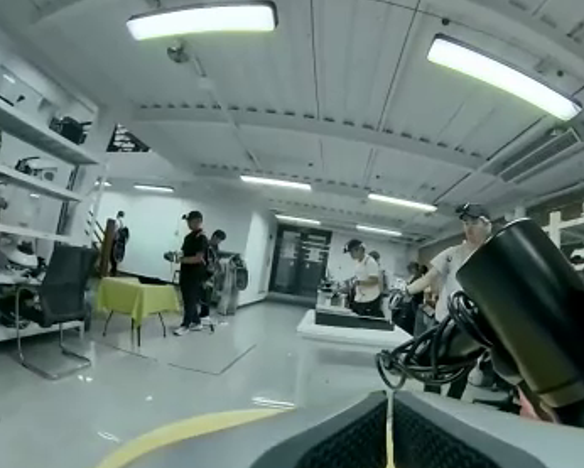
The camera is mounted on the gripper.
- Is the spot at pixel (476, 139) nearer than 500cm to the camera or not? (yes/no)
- Yes
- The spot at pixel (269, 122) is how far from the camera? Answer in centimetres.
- Approximately 329.9cm
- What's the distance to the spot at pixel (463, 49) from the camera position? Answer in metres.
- Approximately 1.215m
